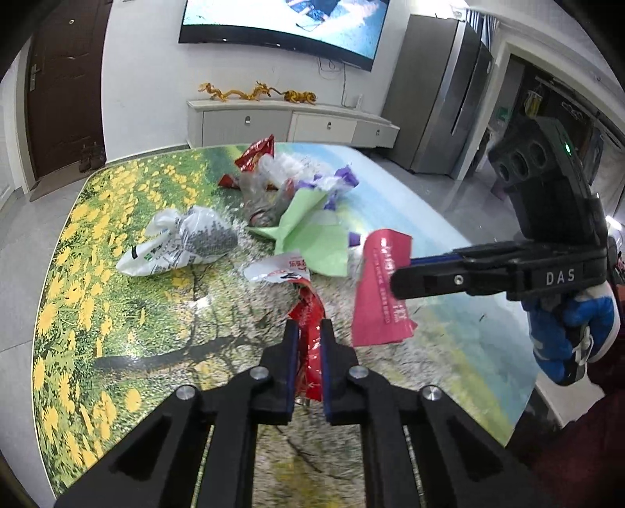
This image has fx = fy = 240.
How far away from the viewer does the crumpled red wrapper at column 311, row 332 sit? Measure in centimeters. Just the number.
11.5
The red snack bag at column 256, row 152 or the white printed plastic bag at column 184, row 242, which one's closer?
white printed plastic bag
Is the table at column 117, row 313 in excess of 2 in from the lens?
Yes
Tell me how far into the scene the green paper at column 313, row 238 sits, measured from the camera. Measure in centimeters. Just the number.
20.3
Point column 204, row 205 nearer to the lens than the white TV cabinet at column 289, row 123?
Yes
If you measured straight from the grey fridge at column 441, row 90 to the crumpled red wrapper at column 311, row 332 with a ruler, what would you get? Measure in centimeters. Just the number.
233.9
